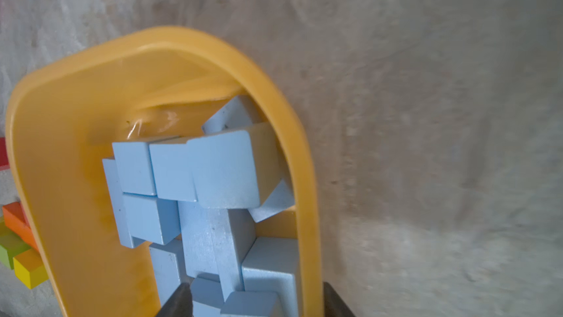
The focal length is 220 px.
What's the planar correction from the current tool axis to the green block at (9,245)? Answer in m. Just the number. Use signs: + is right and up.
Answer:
[-0.300, -0.115]
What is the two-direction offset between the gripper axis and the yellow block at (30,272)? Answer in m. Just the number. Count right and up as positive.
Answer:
[-0.256, -0.128]
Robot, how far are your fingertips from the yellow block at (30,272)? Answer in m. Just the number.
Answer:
0.306
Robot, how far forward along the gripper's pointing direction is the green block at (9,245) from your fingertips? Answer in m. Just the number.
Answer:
0.134
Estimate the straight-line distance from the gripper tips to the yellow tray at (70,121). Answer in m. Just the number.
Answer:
0.143
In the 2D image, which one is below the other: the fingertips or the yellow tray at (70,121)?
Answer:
the fingertips
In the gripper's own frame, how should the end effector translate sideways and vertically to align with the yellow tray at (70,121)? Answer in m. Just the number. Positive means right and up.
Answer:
[-0.115, 0.048]
